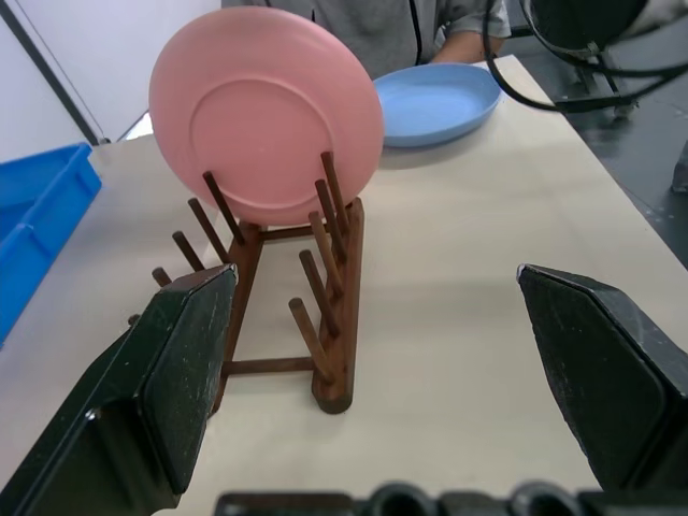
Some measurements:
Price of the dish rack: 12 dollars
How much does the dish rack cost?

The dish rack costs 12 dollars.

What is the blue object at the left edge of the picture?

It is an open bin or tray that looks like plastic.

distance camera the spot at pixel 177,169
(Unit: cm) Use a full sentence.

Seen from the camera, the spot at pixel 177,169 lies at a depth of 35.1 centimetres.

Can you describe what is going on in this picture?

A gripper with two dark jaws is held over a pale tabletop where a rack with upright pegs is holding a round plate. Another plate and a plastic bin are also in view. A person in a grey top is at the far side of the table, with their face out of frame.

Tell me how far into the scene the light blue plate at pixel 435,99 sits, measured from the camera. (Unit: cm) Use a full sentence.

The depth at the light blue plate at pixel 435,99 is 53.9 centimetres.

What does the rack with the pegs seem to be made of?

It seems to be made of dark brown wood.

